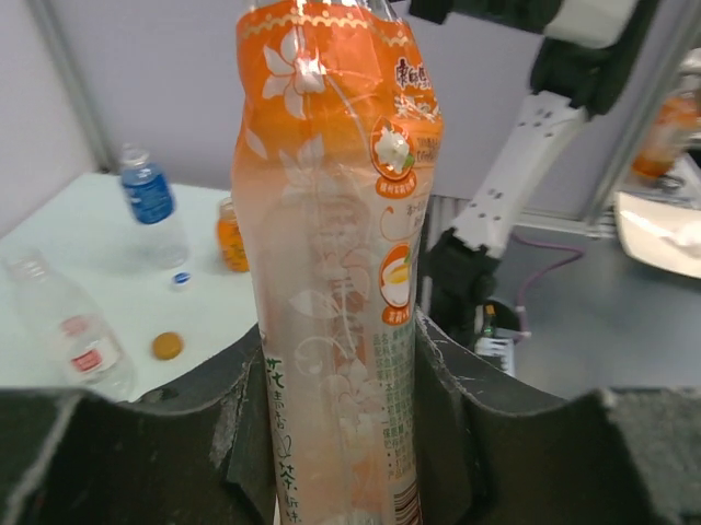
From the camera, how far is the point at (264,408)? It's 102 millimeters away.
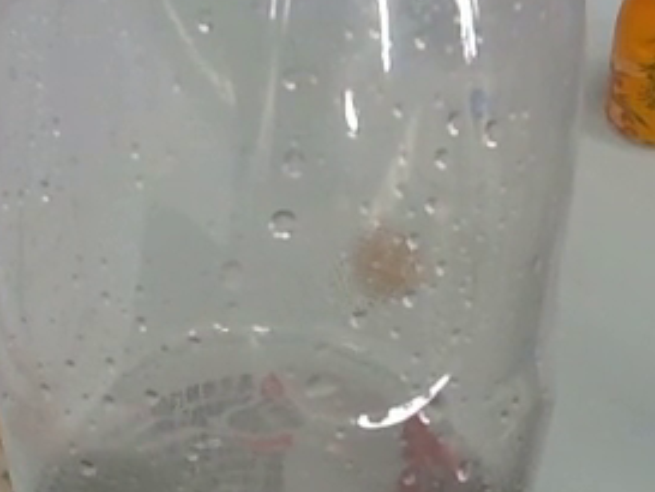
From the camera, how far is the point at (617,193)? It's 547 millimeters away.
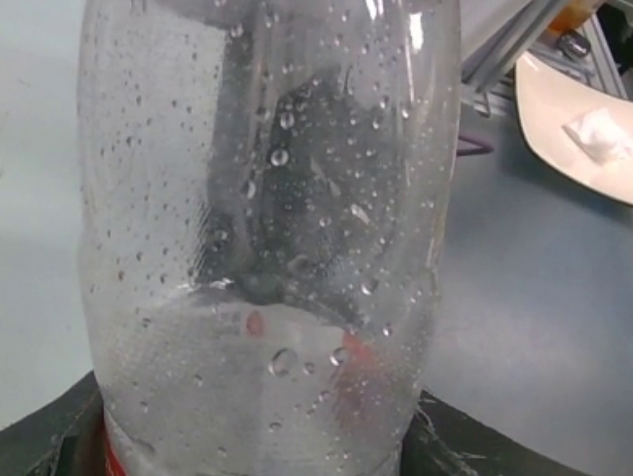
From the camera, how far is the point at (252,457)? It's 77 millimeters away.
